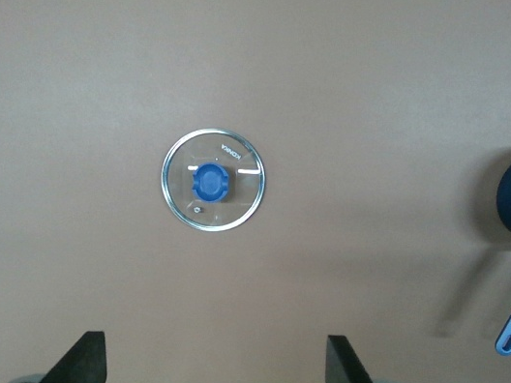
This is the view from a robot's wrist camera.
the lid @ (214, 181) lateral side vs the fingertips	left
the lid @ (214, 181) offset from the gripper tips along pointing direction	422mm
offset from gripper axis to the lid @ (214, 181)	30mm to the left and 77mm up
